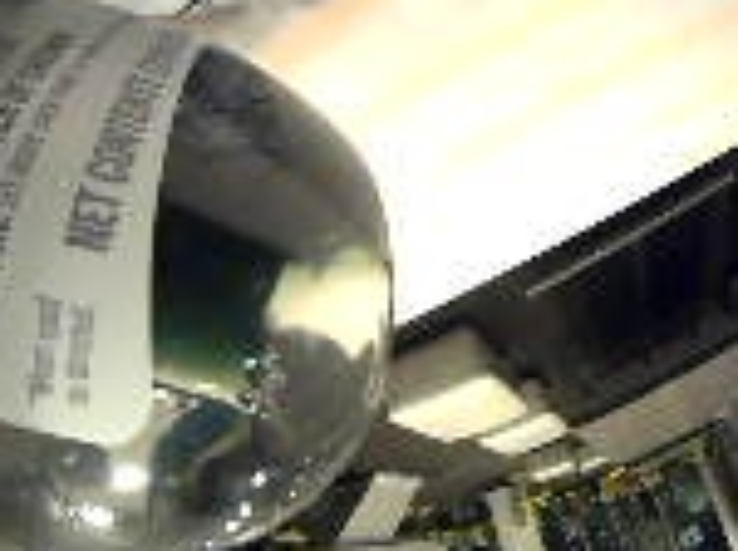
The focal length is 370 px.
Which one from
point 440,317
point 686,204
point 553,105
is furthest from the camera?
point 440,317

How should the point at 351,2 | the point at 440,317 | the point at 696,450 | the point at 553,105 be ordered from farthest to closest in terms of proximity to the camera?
the point at 696,450 → the point at 440,317 → the point at 553,105 → the point at 351,2

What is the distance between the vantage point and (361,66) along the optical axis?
208mm

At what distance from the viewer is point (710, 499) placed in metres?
3.17

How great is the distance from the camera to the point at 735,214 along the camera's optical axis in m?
1.20

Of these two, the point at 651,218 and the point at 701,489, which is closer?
the point at 651,218

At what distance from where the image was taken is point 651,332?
74.37 inches

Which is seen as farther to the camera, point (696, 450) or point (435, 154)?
point (696, 450)

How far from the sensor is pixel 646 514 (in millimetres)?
3735

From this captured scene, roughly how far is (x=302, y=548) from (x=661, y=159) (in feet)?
10.09

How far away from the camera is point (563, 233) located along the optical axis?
0.33 m

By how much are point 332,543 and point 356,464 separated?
0.70 meters

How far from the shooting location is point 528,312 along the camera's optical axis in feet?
5.08

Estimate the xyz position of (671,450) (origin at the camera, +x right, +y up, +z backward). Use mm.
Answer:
(3802, -2274, -3478)

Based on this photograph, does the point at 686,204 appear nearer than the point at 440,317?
Yes

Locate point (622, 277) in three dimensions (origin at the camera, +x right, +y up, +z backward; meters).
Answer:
(1.141, -0.009, -1.441)

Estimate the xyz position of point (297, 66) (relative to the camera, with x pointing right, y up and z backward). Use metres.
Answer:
(-0.045, 0.124, -0.204)

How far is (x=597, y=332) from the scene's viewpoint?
1776mm

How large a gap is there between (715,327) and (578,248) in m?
1.75

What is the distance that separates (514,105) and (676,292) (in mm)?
2095

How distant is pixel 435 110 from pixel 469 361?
1263 mm

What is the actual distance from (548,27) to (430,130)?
0.11 m

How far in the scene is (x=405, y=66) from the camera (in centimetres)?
20.9
